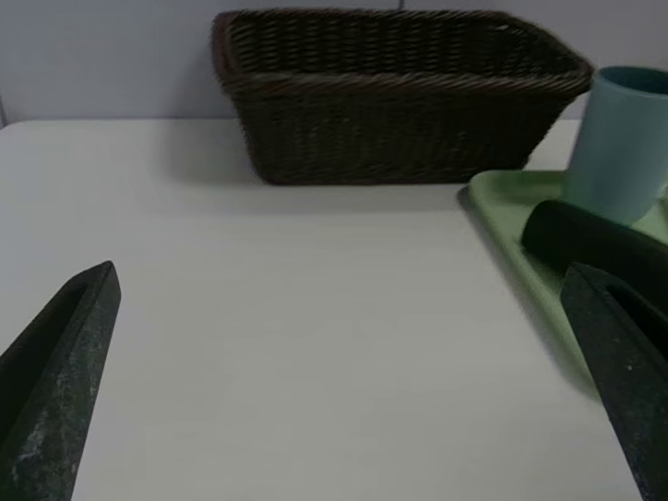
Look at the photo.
- To centre the blue-grey cup in the frame, would a right or left pan of the camera help?
= right
- What sign is the blue-grey cup's horizontal offset from centre if leftward counts as positive, positive or negative?
= negative
